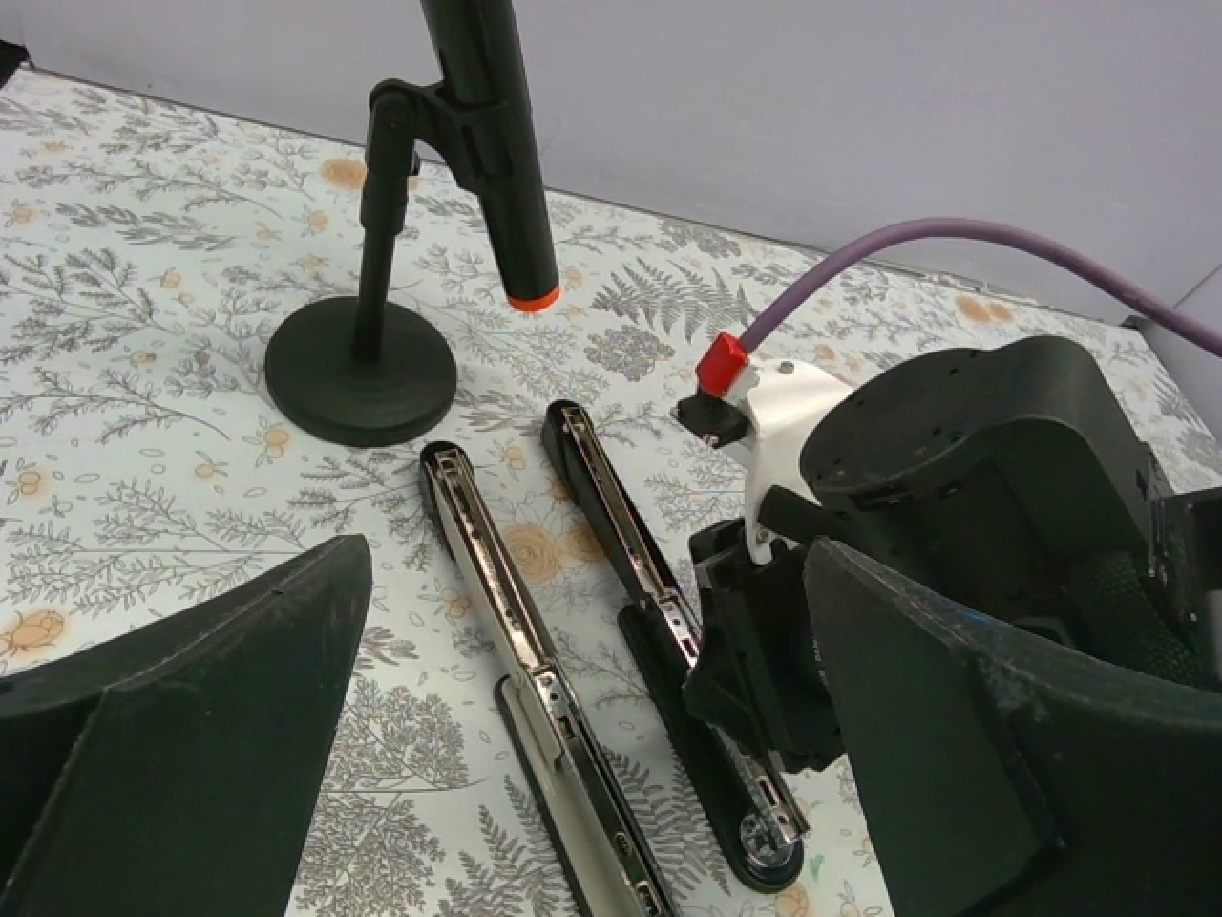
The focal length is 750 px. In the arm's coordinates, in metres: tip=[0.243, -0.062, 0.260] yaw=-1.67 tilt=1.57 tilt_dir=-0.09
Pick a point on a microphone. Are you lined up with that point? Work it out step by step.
Microphone: pixel (472, 33)
Going straight down, the gripper lands at: (414, 841)
Gap right in the picture ≈ -0.051 m (as if seen from straight overhead; perspective puts the point's pixel right of the landing spot)
Gap up in the picture ≈ 0.247 m
Picture right, in the arm's axes = (cos(yaw), sin(yaw)) = (cos(-1.67), sin(-1.67)) = (-0.099, -0.995)
Picture up, in the arm's axes = (-sin(yaw), cos(yaw)) = (0.995, -0.099)
Move = gap right × picture right + gap up × picture up = -0.051 × (-0.099, -0.995) + 0.247 × (0.995, -0.099) = (0.251, 0.026) m
New position = tip + move = (0.243, -0.062) + (0.251, 0.026) = (0.494, -0.036) m
Distance to move = √(0.251² + 0.026²) = 0.252 m
Lined up (within 0.02 m)? 0.252 ≥ 0.02, so no
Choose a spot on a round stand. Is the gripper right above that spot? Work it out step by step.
Round stand: pixel (384, 402)
Going straight down, the gripper lands at: (414, 841)
Gap right in the picture ≈ -0.058 m
Gap up in the picture ≈ 0.229 m
Picture right, in the arm's axes = (cos(yaw), sin(yaw)) = (cos(-1.67), sin(-1.67)) = (-0.099, -0.995)
Picture up, in the arm's axes = (-sin(yaw), cos(yaw)) = (0.995, -0.099)
Move = gap right × picture right + gap up × picture up = -0.058 × (-0.099, -0.995) + 0.229 × (0.995, -0.099) = (0.234, 0.035) m
New position = tip + move = (0.243, -0.062) + (0.234, 0.035) = (0.477, -0.027) m
Distance to move = √(0.234² + 0.035²) = 0.237 m
Lined up (within 0.02 m)? 0.237 ≥ 0.02, so no
